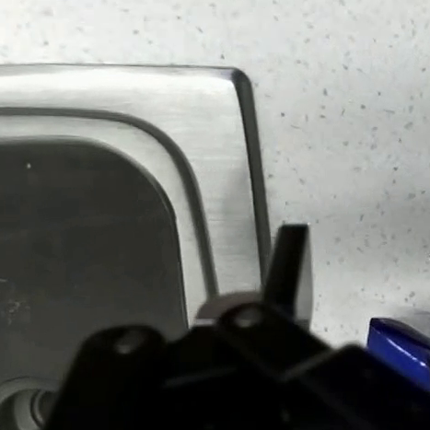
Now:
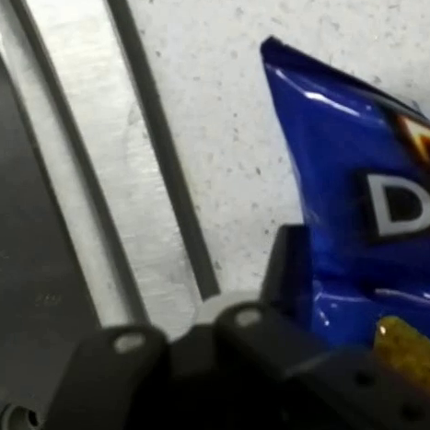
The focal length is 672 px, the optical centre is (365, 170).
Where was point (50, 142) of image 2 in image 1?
[194, 287]
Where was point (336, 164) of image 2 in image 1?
hidden
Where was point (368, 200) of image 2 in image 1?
hidden
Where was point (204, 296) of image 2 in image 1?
hidden
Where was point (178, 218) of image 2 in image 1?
hidden
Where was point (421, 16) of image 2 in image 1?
out of view
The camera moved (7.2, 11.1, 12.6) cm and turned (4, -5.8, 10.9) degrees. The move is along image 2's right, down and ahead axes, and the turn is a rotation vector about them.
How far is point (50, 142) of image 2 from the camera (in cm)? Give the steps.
Same point in image 1: (194, 287)
Lens distortion: small
Without the rotation = (194, 287) rotated by (-4, 5.8, -10.9) degrees = (292, 357)
Shift in x = 292 − 50 = 242 px
Pixels from centre = 292 − 365 = -73 px
Depth = (focal length × move right − pixels from centre × move ahead) ÷ shift = (672 × 7.2 − (-73) × 12.6) ÷ 242 = (4838.4 − (-919.8)) ÷ 242 = 5758.2 ÷ 242 = 23.8 cm
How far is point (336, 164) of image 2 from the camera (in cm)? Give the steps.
Same point in image 1: hidden, so can't triangulate
Estimated depth ≈ 16.0 cm
